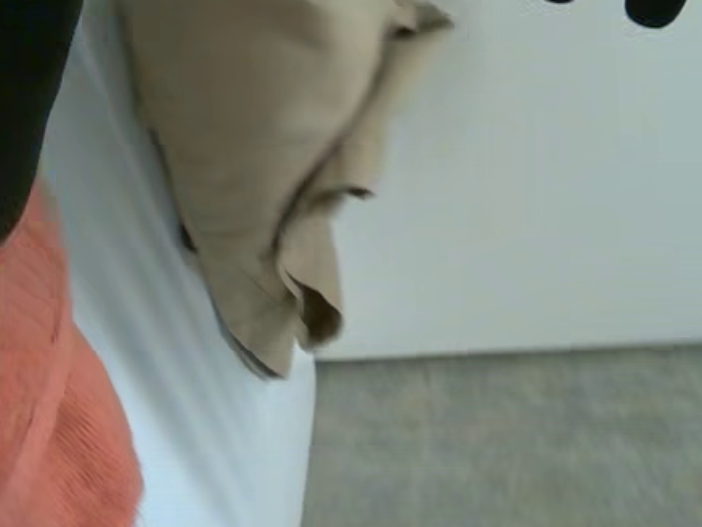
Query: which of the point at (514, 322) and the point at (209, 463) does the camera see from farther away
Result: the point at (514, 322)
Query: Please report the distance between the lens and the point at (532, 134).
Result: about 55.6 centimetres
Query: How far away from the viewer does the point at (633, 57) sit?
Result: about 50.0 centimetres
Query: Any idea how far the point at (209, 463) is from the point at (641, 352)?
Result: about 55.5 centimetres
Query: Tell me how far into the scene the point at (641, 352) sits, measured from the camera.
Result: about 76.3 centimetres
